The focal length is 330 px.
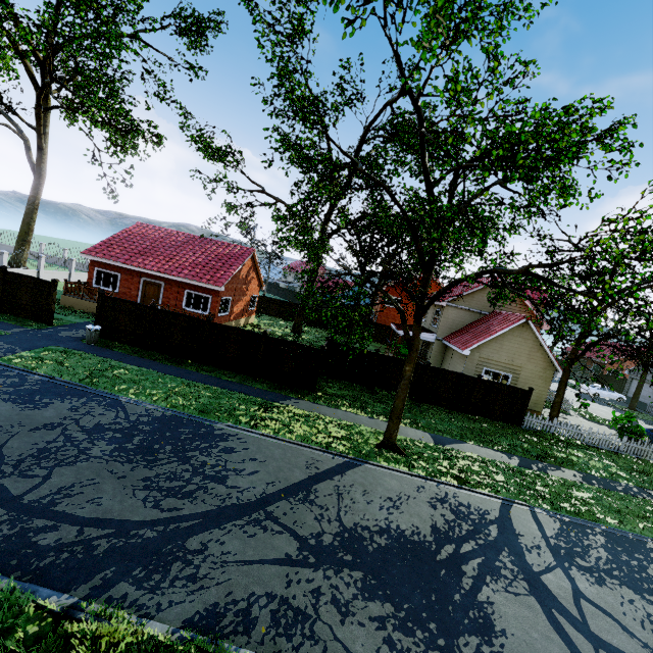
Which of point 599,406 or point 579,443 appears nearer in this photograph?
point 579,443

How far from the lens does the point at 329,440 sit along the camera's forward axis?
12750 millimetres

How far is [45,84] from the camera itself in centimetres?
2530

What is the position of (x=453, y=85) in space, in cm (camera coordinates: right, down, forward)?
(235, -447, 605)

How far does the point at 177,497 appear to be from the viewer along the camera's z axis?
26.5ft

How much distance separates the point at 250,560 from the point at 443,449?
9981mm

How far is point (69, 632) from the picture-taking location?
480cm

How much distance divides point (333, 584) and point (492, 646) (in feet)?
10.4

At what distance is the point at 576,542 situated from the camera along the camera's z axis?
10086 millimetres

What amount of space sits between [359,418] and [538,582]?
27.5 feet

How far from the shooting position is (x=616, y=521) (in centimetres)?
1177

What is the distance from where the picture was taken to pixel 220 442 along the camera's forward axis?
430 inches

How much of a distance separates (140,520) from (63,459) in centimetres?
309

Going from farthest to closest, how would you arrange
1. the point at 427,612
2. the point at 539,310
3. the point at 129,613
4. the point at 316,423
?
the point at 316,423 → the point at 539,310 → the point at 427,612 → the point at 129,613

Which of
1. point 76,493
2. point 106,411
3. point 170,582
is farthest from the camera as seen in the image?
point 106,411

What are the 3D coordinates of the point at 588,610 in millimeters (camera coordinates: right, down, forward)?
(6084, 6606, 7590)

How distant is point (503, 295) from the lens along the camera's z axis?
12.2 m

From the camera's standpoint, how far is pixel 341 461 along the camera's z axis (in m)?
11.5

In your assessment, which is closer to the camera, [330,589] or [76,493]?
[330,589]

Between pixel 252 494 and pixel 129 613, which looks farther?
pixel 252 494

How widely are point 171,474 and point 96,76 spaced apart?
44.0m

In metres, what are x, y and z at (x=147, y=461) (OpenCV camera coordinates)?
(-4.99, 3.77, 9.09)

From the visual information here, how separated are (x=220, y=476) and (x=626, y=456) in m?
22.4
